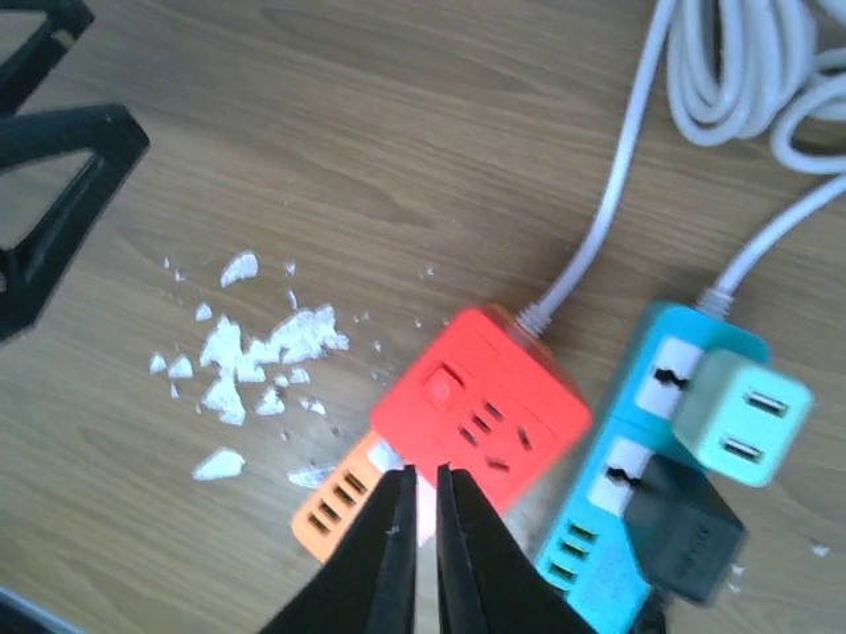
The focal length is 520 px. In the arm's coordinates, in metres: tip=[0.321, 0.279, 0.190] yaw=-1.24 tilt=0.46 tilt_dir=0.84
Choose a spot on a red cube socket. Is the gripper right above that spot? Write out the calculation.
Red cube socket: at (485, 406)
Going straight down, the gripper lands at: (486, 398)
Offset right in the picture ≈ 0.000 m
Offset up in the picture ≈ -0.003 m
Picture right, in the arm's axes = (cos(yaw), sin(yaw)) = (cos(-1.24), sin(-1.24)) = (0.325, -0.946)
Picture up, in the arm's axes = (-sin(yaw), cos(yaw)) = (0.946, 0.325)
Move = offset right × picture right + offset up × picture up = 0.000 × (0.325, -0.946) + (-0.003) × (0.946, 0.325) = (-0.003, -0.001) m
New position = tip + move = (0.321, 0.279) + (-0.003, -0.001) = (0.318, 0.278) m
Length of the move = √((-0.003)² + (-0.001)²) = 0.003 m
Lined up (within 0.02 m)? 0.003 < 0.02, so yes
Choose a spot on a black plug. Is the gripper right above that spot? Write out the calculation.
Black plug: at (685, 534)
Going straight down, the gripper lands at: (486, 398)
Offset right in the picture ≈ 0.068 m
Offset up in the picture ≈ -0.050 m
Picture right, in the arm's axes = (cos(yaw), sin(yaw)) = (cos(-1.24), sin(-1.24)) = (0.325, -0.946)
Picture up, in the arm's axes = (-sin(yaw), cos(yaw)) = (0.946, 0.325)
Move = offset right × picture right + offset up × picture up = 0.068 × (0.325, -0.946) + (-0.050) × (0.946, 0.325) = (-0.025, -0.081) m
New position = tip + move = (0.321, 0.279) + (-0.025, -0.081) = (0.296, 0.198) m
Length of the move = √((-0.025)² + (-0.081)²) = 0.085 m
Lined up (within 0.02 m)? 0.085 ≥ 0.02, so no
